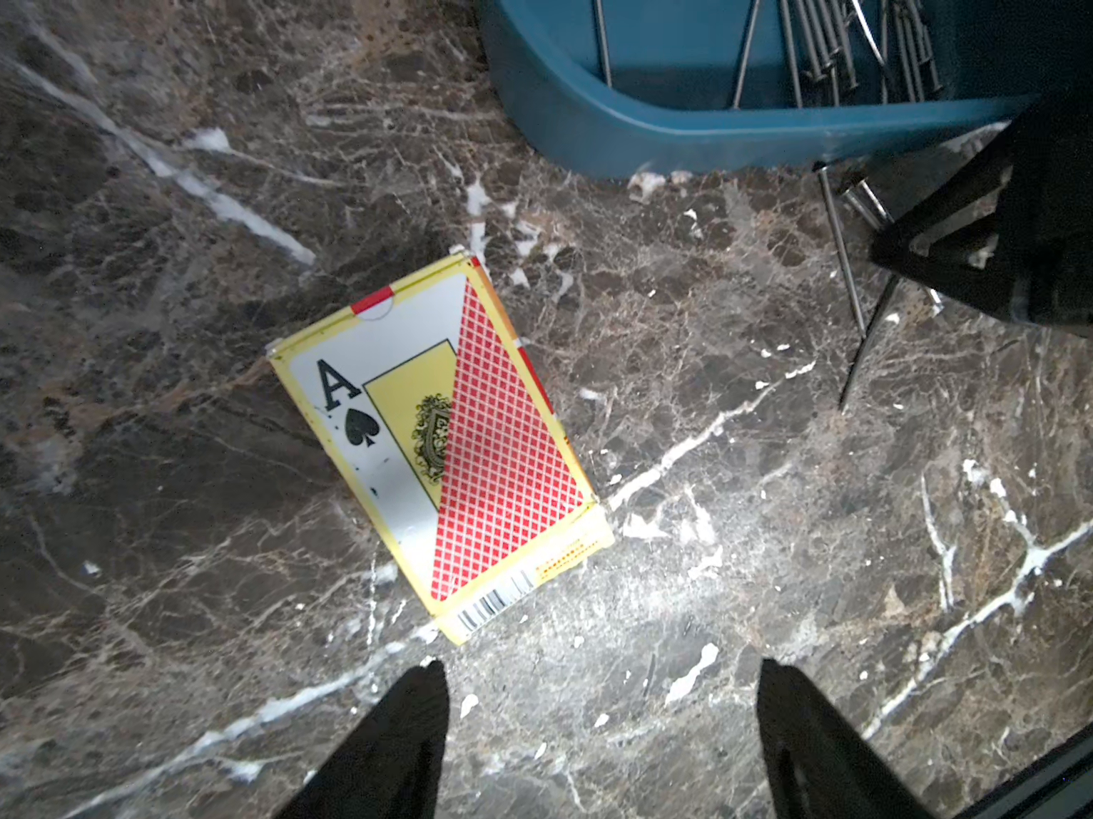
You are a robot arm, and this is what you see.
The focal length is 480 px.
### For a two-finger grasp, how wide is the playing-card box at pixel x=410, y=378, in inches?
2.5 in

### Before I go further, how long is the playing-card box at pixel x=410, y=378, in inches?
4.1 in

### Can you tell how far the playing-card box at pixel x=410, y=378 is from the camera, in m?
0.150 m

